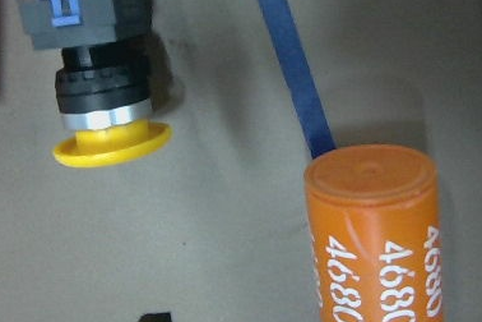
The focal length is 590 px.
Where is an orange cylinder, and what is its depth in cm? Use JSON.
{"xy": [371, 197], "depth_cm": 18.9}
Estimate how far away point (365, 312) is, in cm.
19.6
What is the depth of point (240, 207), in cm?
23.8
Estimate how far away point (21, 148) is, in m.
0.230
